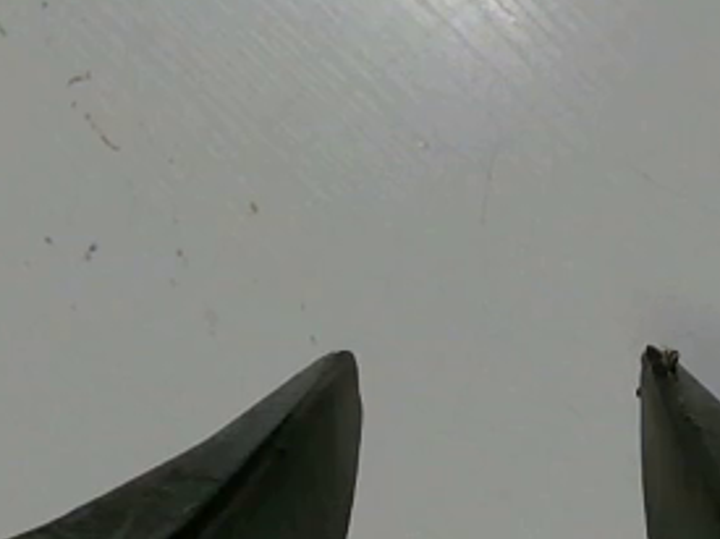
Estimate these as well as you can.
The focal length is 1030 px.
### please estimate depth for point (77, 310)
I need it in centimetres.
Approx. 33.4 centimetres

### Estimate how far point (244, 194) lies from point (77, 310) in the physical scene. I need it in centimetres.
Approx. 8.0 centimetres

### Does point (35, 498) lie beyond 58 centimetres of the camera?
No

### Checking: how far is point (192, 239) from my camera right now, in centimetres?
Approx. 30.0 centimetres

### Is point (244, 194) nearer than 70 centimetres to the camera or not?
Yes

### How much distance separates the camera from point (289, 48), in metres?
Approx. 0.263 metres

